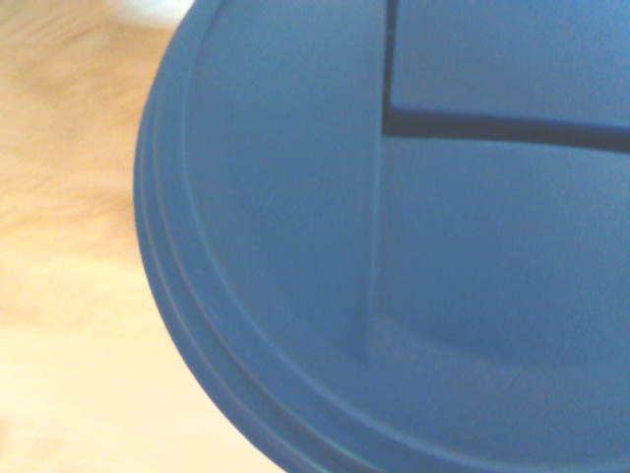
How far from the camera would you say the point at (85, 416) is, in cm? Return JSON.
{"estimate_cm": 34.0}
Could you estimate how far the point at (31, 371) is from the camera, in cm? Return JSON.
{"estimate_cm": 34.5}
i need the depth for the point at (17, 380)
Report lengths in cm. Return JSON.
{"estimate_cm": 34.3}
